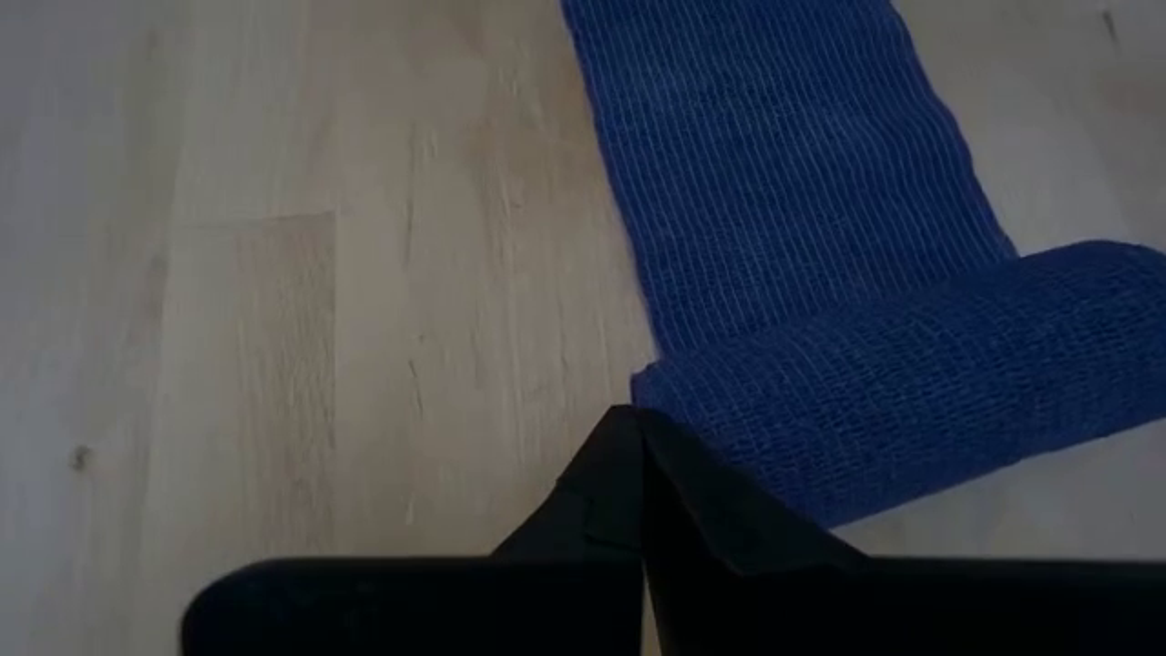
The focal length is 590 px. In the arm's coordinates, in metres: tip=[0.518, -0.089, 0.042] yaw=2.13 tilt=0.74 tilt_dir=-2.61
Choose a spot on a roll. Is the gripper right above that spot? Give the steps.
Roll: pixel (702, 390)
Going straight down, the gripper lands at: (630, 460)
Error right in the image: about 0.014 m
Error up in the image: about 0.010 m
Image right, in the arm's axes = (cos(yaw), sin(yaw)) = (cos(2.13), sin(2.13)) = (-0.531, 0.848)
Image up, in the arm's axes = (-sin(yaw), cos(yaw)) = (-0.848, -0.531)
Move = error right * image right + error up * image up = 0.014 * (-0.531, 0.848) + 0.010 * (-0.848, -0.531) = (-0.016, 0.007) m
New position = tip + move = (0.518, -0.089) + (-0.016, 0.007) = (0.502, -0.082) m
Length of the move = sqrt((-0.016)^2 + 0.007^2) = 0.017 m
Lined up (within 0.02 m)? 0.017 < 0.02, so yes
